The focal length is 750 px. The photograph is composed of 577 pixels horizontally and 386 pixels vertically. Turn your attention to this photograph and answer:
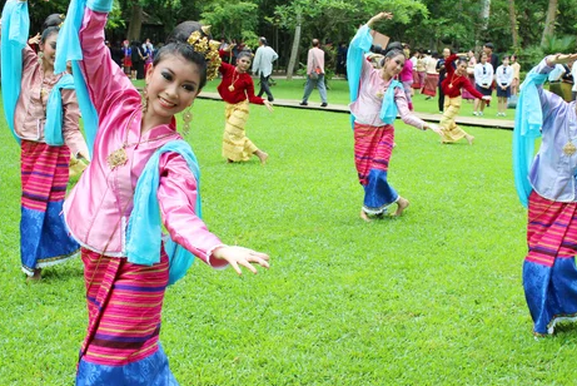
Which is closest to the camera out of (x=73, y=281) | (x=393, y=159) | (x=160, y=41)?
(x=73, y=281)

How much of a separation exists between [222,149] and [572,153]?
7841 mm

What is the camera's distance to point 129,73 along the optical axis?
27.7 meters

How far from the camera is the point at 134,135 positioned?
2.91 meters

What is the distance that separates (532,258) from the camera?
458cm

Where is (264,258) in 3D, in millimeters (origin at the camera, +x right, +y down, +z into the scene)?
(-70, 195, 2222)

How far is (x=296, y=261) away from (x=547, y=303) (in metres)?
2.13

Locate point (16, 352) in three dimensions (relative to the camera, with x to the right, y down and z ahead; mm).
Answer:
(-1476, 868, 4131)

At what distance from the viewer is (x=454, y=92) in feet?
43.3

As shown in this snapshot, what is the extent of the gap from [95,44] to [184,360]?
6.20ft

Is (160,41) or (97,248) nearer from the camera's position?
(97,248)

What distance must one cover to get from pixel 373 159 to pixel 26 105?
3492 millimetres

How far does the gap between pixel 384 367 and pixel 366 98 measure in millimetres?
4101

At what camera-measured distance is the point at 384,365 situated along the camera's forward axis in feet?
13.5

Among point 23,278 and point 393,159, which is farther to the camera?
point 393,159

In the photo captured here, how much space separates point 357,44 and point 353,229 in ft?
6.01

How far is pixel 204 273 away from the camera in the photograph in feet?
18.4

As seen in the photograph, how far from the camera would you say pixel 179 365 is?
159 inches

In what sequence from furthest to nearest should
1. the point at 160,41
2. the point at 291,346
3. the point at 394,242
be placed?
the point at 160,41, the point at 394,242, the point at 291,346

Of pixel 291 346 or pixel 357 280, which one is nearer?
pixel 291 346

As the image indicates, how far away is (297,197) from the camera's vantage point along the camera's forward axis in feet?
27.9

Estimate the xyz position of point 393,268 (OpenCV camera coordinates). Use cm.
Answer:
(83, 60, 587)

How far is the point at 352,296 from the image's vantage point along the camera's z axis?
5226mm
